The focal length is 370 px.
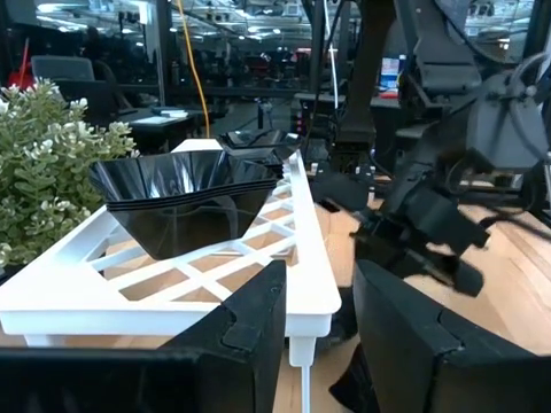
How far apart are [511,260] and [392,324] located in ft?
1.746

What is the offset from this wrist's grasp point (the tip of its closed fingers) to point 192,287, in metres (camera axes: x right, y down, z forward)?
(-0.052, 0.017, 0.065)

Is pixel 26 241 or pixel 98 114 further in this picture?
pixel 98 114

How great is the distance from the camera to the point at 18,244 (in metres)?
0.278

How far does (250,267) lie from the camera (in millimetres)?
205

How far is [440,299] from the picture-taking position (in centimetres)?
41.3

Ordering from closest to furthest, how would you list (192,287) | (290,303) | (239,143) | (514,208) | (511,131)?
(290,303), (192,287), (511,131), (239,143), (514,208)

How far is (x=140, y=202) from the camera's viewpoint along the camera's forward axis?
0.539 ft

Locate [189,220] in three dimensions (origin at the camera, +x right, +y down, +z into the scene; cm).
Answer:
(-4.2, 0.7, 18.4)

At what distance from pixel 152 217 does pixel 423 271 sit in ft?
0.894

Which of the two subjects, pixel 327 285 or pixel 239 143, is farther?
pixel 239 143

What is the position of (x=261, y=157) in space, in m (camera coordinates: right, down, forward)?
(-0.012, -0.042, 0.322)

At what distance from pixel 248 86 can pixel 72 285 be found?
3274mm

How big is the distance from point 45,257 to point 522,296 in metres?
0.476

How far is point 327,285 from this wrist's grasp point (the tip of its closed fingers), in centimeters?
4.8

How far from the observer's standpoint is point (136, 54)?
3.421 meters

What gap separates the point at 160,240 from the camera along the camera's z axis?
0.183m

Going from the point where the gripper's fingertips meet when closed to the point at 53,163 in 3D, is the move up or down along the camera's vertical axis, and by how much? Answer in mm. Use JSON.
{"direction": "up", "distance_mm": 52}

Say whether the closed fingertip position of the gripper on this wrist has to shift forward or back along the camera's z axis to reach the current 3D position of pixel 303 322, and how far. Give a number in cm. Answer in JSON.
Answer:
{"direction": "forward", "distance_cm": 3.3}

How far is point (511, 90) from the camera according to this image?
0.918ft

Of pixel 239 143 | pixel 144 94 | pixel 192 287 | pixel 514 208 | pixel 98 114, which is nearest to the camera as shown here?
pixel 192 287

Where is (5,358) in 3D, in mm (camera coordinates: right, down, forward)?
(-25, 14, 35)

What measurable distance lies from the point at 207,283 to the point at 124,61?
3800 mm

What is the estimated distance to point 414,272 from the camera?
0.351 metres

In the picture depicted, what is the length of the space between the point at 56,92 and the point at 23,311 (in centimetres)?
25.3

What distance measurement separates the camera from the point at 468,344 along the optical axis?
59 millimetres

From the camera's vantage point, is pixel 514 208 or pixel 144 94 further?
pixel 144 94
